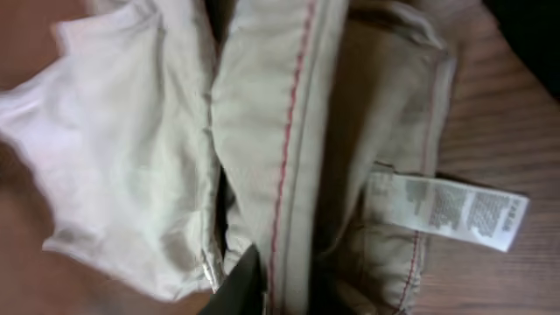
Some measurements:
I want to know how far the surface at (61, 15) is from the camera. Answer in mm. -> 263
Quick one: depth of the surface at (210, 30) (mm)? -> 192
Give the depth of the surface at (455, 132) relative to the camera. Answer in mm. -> 149
